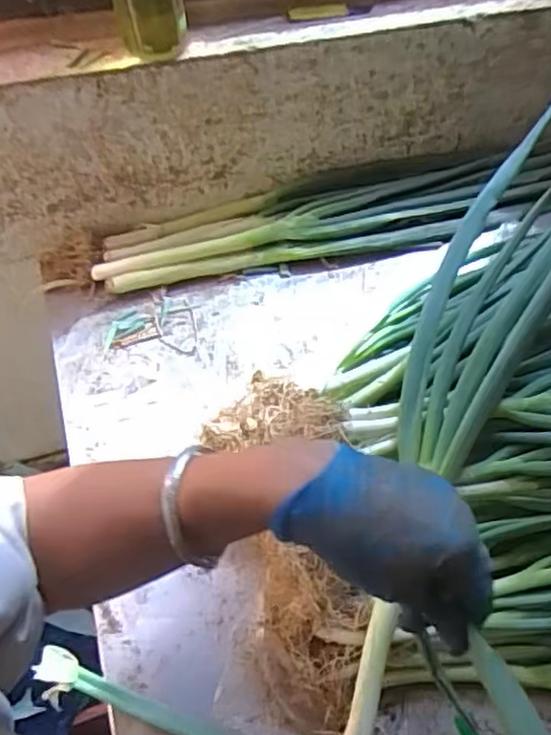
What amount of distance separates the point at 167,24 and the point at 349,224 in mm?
309

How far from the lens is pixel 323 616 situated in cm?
53.7

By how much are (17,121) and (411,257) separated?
496 mm

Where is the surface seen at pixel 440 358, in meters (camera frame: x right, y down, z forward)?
(0.172, -0.007, 0.665)

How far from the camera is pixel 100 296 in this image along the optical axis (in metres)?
0.885

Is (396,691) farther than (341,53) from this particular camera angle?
No

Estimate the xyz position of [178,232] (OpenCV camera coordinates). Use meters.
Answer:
(-0.122, -0.173, 0.921)

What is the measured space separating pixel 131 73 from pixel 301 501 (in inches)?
25.12

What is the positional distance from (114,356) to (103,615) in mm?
319

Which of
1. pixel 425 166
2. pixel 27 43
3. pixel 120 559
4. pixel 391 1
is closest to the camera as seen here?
pixel 120 559

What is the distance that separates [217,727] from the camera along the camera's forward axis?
552mm

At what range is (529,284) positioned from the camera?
0.642m

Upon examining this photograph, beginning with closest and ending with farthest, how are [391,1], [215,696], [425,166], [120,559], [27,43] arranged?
[120,559] → [215,696] → [27,43] → [391,1] → [425,166]

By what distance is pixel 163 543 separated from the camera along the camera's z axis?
380 millimetres

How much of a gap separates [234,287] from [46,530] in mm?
549

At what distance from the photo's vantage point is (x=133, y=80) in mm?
799

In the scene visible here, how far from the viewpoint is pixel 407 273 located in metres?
0.908

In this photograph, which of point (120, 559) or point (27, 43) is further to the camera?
point (27, 43)

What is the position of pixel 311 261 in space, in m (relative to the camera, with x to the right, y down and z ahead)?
(0.054, -0.139, 0.911)

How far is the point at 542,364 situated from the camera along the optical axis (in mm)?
636

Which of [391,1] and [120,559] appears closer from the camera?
[120,559]

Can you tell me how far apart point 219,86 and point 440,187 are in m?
0.332

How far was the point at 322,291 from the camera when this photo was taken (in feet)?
2.947
